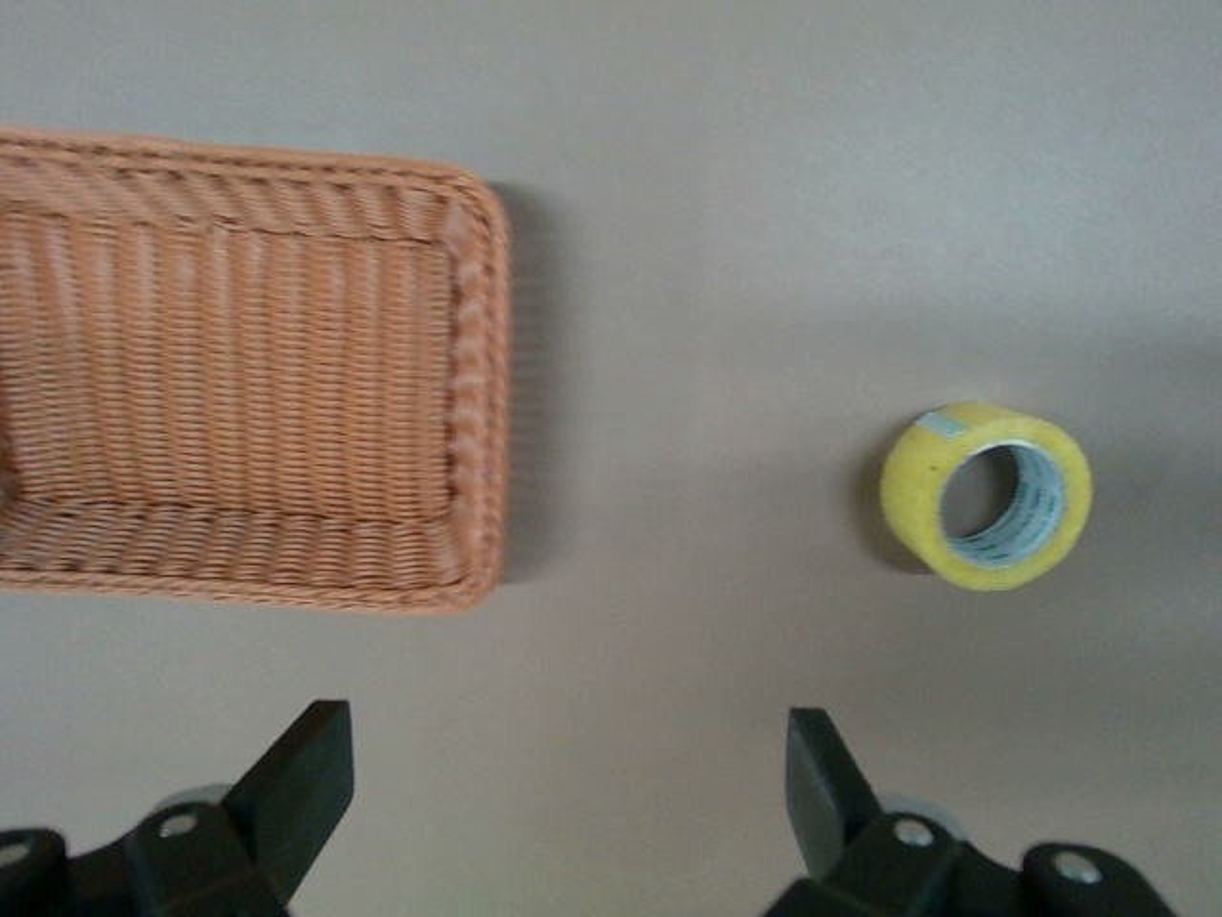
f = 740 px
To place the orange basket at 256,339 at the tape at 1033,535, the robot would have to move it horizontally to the right in the image.
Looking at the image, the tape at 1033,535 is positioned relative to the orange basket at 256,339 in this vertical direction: down.
